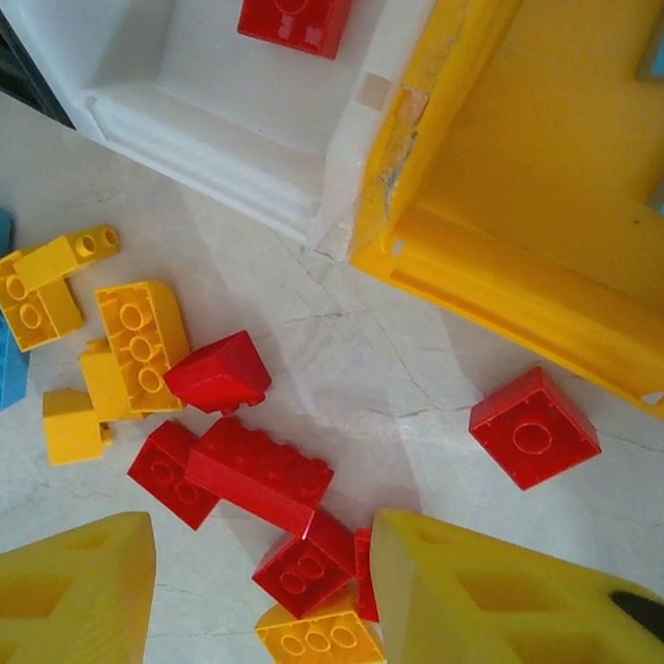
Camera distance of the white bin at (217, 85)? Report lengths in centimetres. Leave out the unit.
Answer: 21.8
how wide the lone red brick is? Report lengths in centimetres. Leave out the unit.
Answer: 3.5
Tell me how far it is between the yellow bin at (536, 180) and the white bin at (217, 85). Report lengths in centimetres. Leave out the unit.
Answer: 12.6
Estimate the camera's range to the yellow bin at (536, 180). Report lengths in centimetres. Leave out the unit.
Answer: 18.6
